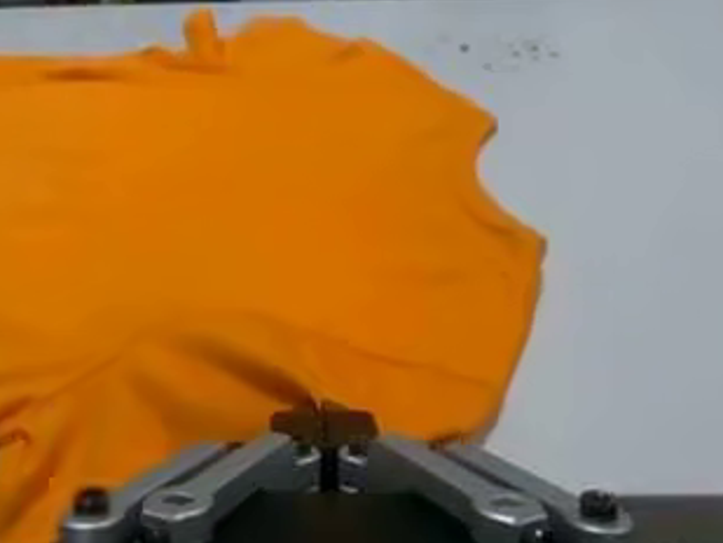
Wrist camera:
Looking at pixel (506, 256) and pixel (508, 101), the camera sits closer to pixel (506, 256).
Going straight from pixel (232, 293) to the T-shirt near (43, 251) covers one hundred six millimetres.
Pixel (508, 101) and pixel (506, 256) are two hundred two millimetres apart.
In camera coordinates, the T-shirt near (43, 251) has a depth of three hundred seventy-three millimetres.
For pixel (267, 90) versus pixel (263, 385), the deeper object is pixel (267, 90).
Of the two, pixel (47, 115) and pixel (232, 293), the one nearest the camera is pixel (232, 293).
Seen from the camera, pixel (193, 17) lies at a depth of six hundred thirty-seven millimetres.
